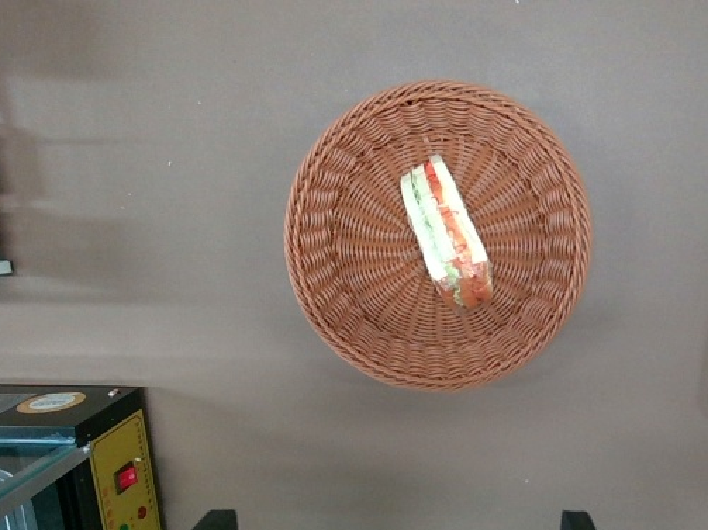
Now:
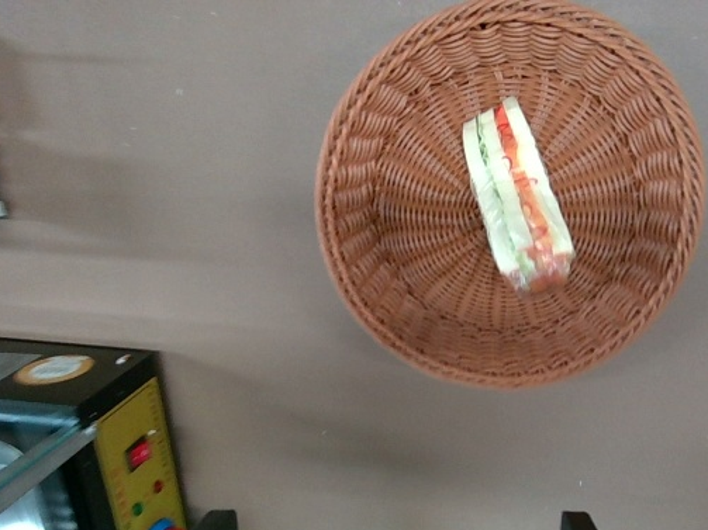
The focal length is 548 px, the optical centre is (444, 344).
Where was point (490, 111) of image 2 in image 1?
[421, 166]
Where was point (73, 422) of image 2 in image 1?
[71, 441]
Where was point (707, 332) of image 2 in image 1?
[614, 335]
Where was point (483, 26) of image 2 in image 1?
[409, 102]
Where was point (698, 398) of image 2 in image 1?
[616, 394]
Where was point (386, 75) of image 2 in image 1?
[337, 141]
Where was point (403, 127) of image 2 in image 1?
[353, 182]
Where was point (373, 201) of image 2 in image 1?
[332, 242]
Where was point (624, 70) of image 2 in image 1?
[518, 131]
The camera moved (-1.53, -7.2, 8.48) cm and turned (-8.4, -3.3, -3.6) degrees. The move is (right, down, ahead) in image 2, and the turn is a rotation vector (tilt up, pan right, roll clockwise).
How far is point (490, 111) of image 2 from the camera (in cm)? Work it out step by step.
Same point in image 1: (421, 166)
Lens distortion: small
Without the rotation = (421, 166) rotated by (8.4, 3.3, 3.6) degrees = (467, 72)
Parallax in y = 72 - 111 = -39 px
Pixels from centre = 72 - 344 = -272 px
Depth = (focal length * move down - pixels from centre * move ahead) / parallax = (548 * (-7.2) - (-272) * 8.48) / (-39) = (-3945.6 - (-2306.56)) / (-39) = -1639.04 / (-39) = 42.0 cm
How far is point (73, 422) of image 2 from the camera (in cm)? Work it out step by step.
Same point in image 1: (71, 441)
Lens distortion: small
Without the rotation = (71, 441) rotated by (8.4, 3.3, 3.6) degrees = (117, 336)
Parallax in y = 336 - 422 = -86 px
Pixels from centre = 336 - 344 = -8 px
Depth = (focal length * move down - pixels from centre * move ahead) / parallax = (548 * (-7.2) - (-8) * 8.48) / (-86) = (-3945.6 - (-67.84)) / (-86) = -3877.76 / (-86) = 45.1 cm
